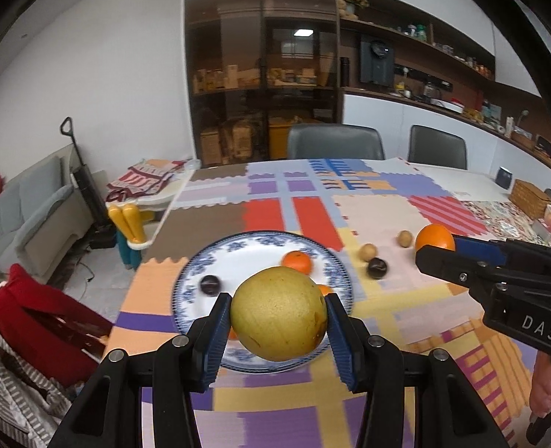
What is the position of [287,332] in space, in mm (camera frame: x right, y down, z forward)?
(5, 46, 89)

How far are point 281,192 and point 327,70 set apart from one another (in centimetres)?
101.5

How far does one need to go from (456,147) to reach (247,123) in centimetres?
119.0

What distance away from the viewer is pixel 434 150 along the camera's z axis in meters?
0.840

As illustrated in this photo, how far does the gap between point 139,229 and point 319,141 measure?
1018mm

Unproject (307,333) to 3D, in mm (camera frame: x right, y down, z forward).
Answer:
(14, 48, 90)

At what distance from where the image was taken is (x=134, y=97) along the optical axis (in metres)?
1.212

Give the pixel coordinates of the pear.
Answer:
(279, 313)

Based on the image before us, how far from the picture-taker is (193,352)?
2.67 inches

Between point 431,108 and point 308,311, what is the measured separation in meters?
1.570

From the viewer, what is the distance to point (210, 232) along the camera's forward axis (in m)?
0.383

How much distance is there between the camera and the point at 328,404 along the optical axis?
153 millimetres

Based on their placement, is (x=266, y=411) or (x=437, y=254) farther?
(x=266, y=411)

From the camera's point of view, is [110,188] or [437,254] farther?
[110,188]

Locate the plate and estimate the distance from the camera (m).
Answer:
[192,270], 0.288 m

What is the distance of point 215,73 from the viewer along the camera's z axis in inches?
43.62

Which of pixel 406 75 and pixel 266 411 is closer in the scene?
pixel 266 411

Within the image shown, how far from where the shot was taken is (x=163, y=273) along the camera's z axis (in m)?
0.296

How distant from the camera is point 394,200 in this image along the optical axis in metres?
0.467
